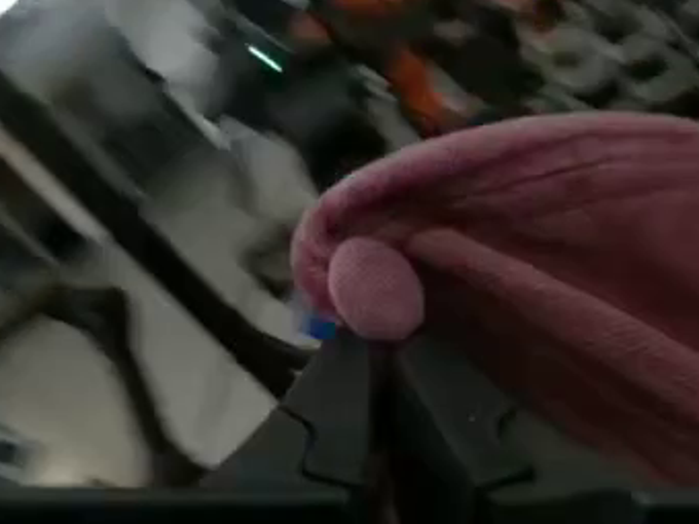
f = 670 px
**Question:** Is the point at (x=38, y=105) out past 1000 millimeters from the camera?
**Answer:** no

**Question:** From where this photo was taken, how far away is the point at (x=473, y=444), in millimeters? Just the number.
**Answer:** 66

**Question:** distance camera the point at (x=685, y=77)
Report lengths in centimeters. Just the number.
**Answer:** 233.9

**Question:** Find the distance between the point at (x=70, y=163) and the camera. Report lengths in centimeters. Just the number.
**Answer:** 68.3

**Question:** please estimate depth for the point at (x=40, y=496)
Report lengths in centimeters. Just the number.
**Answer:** 3.4

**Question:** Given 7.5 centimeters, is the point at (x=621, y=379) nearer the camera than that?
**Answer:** no

